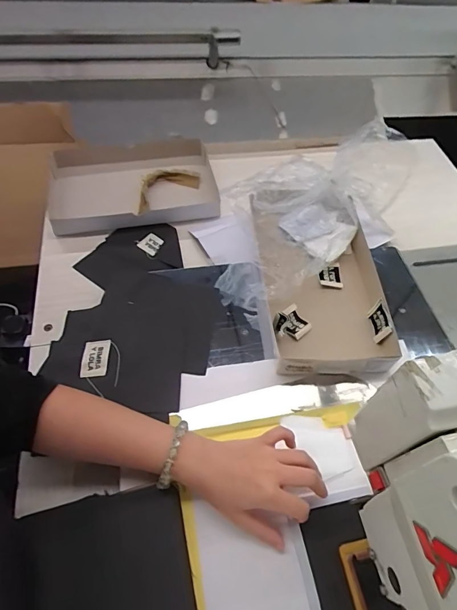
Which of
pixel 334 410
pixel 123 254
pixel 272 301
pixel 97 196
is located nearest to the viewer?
pixel 334 410

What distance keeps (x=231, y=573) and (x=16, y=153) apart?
0.834 metres

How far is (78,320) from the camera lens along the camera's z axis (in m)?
0.544

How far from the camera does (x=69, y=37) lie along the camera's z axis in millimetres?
876

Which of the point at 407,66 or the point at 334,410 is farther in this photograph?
the point at 407,66

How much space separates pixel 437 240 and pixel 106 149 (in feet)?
2.093

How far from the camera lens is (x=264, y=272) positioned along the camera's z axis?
532mm

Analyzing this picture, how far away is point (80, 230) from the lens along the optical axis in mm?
627

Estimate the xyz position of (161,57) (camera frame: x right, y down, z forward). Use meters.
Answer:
(-0.170, -0.630, 0.976)

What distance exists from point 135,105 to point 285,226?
2.017 ft

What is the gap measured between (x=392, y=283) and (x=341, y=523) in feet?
1.156

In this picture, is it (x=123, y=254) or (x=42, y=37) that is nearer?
(x=123, y=254)

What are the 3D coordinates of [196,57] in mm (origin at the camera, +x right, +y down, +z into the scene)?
(-83, -648, 1006)

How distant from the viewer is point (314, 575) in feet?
1.276

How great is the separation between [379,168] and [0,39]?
876 millimetres

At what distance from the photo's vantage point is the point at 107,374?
1.589ft

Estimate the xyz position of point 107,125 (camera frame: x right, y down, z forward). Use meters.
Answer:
(-0.307, -0.457, 0.978)

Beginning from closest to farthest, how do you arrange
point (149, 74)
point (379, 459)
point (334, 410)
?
point (379, 459)
point (334, 410)
point (149, 74)

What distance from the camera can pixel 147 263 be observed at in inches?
23.53

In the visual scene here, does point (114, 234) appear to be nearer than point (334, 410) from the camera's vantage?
No

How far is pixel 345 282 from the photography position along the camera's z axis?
586 mm

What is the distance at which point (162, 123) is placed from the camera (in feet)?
3.323

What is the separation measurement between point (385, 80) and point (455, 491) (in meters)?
1.278
